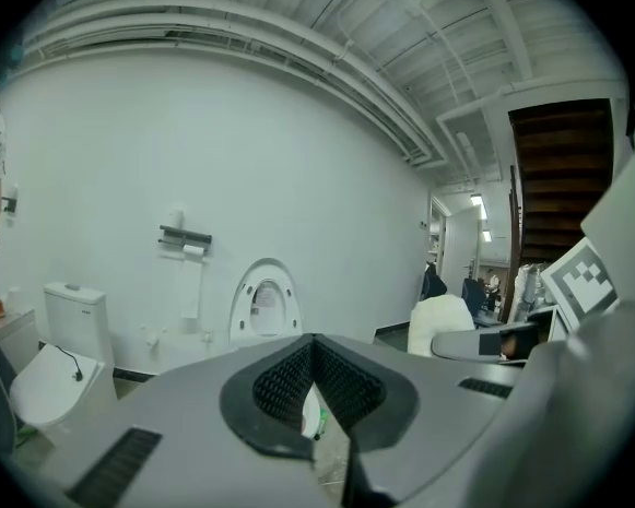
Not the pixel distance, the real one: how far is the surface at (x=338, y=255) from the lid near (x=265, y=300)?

The lid near (x=265, y=300) lies at a distance from the surface at (x=338, y=255) of about 724 mm.

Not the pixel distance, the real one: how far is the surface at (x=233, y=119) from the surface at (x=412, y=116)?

The surface at (x=412, y=116) lies at a distance from the surface at (x=233, y=119) of about 1593 mm.

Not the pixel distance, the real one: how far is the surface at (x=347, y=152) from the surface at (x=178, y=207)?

The surface at (x=178, y=207) lies at a distance from the surface at (x=347, y=152) of about 1428 mm.

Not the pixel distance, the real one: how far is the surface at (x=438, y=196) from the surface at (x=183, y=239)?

The surface at (x=183, y=239) lies at a distance from the surface at (x=438, y=196) of about 3624 mm.

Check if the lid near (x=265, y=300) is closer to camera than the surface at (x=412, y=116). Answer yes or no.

yes

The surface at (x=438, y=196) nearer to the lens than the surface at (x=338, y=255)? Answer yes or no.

no

